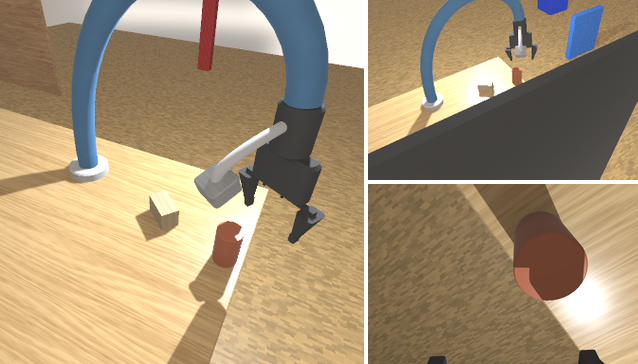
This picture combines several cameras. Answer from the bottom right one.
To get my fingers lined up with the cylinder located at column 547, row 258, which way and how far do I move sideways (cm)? About 2.0 centimeters right, I think.
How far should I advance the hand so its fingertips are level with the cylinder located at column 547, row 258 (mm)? 14 millimeters forward.
